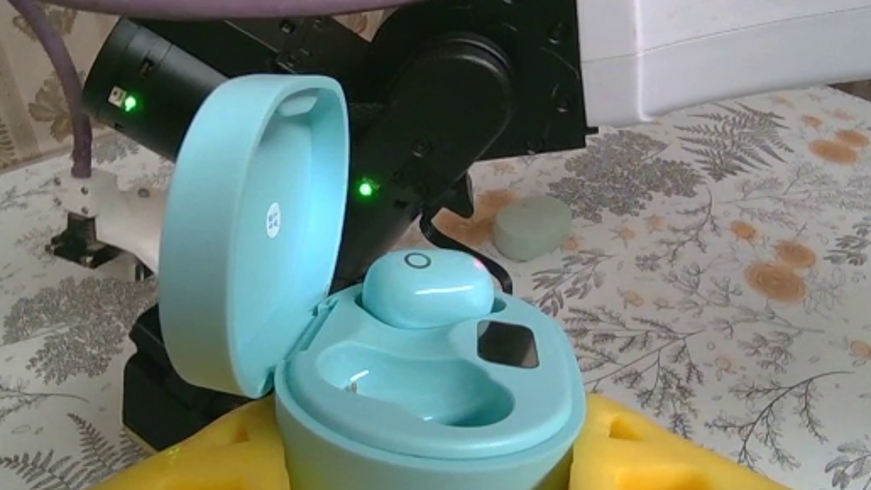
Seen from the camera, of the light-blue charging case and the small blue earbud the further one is the small blue earbud.
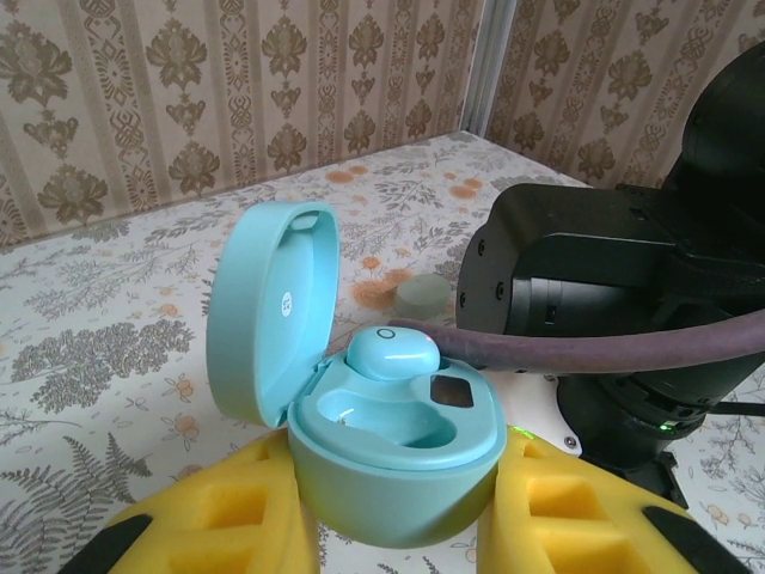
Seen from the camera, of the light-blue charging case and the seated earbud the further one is the seated earbud.
